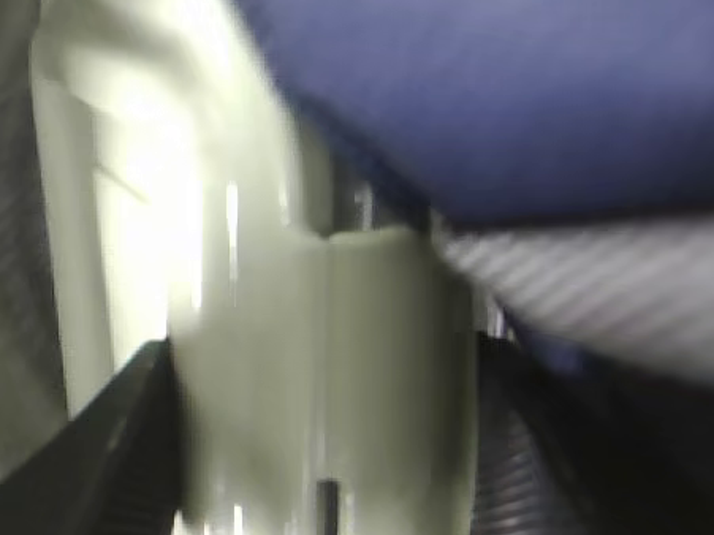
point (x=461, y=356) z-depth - 9.8 centimetres.
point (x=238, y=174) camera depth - 8.7 centimetres.
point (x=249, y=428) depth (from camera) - 9.7 centimetres.
